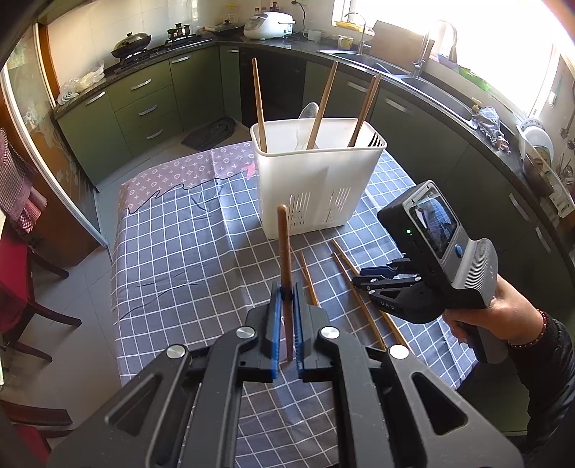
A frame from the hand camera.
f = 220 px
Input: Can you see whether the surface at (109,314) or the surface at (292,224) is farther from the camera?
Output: the surface at (109,314)
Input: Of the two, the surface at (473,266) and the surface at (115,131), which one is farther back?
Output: the surface at (115,131)
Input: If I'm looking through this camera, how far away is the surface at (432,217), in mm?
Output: 156 millimeters
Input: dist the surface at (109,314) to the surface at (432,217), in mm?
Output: 1344 millimeters
